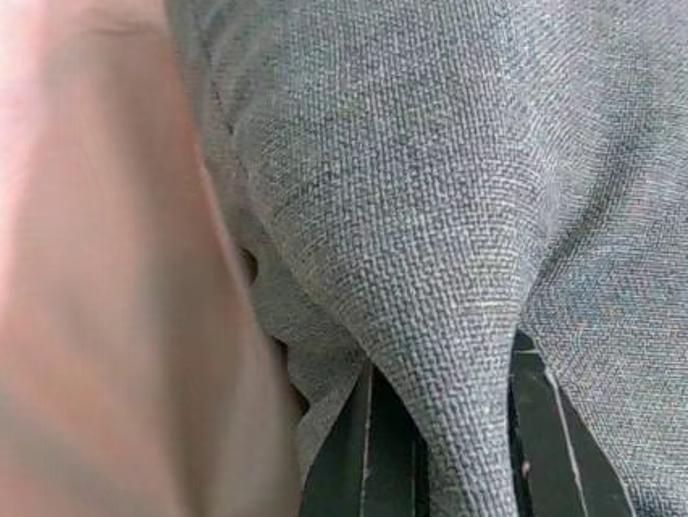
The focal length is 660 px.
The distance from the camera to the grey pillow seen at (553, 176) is 98 millimeters.
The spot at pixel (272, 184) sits 94 millimeters from the camera.
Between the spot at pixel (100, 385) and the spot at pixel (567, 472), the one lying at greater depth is the spot at pixel (100, 385).
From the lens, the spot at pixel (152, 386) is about 158 millimeters away.
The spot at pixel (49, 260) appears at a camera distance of 165 millimeters.
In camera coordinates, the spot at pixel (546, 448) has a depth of 70 millimeters.
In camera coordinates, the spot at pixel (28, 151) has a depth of 178 millimeters.
